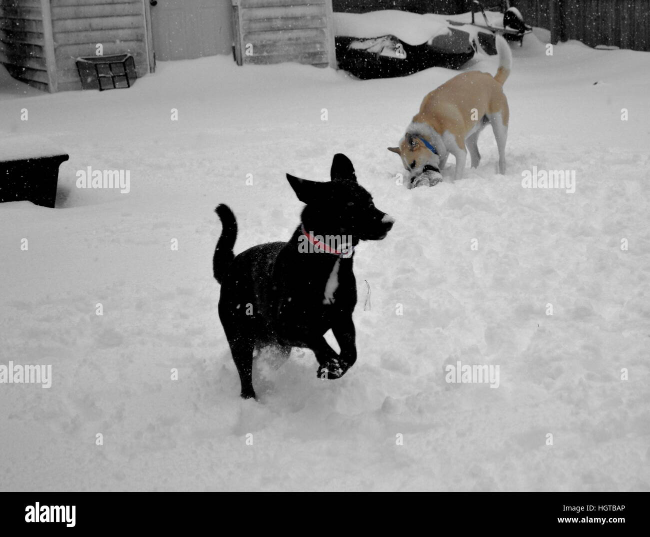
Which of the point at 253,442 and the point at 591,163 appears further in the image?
the point at 591,163

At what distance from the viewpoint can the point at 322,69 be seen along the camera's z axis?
48.8 feet

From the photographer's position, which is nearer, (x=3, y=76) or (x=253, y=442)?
(x=253, y=442)

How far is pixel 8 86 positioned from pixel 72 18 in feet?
8.54

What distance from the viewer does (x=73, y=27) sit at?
1406 cm

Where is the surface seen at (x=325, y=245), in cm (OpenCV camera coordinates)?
(0, -11, 323)

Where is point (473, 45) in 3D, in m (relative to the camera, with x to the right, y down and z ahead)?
(3.34, -5.01, 15.57)

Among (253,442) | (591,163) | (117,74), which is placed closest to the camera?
(253,442)

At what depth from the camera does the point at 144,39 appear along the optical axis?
1433cm

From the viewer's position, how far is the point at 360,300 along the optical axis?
4.71 m

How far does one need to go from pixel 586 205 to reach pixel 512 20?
12194 millimetres

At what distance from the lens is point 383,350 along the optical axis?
160 inches

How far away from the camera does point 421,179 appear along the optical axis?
7.22m

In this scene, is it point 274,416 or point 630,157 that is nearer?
point 274,416

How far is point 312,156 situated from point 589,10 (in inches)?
467

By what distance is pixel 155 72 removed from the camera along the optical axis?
47.8ft

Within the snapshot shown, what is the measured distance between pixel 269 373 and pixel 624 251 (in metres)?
2.88

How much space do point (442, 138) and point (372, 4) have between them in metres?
10.8

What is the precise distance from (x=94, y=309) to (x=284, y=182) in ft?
10.7

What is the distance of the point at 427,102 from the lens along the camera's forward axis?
7.84m

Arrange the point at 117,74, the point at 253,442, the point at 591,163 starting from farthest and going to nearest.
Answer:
the point at 117,74 > the point at 591,163 > the point at 253,442

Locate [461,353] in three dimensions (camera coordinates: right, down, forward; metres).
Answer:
(0.77, 0.48, 3.90)

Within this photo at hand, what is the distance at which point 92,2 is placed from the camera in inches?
551
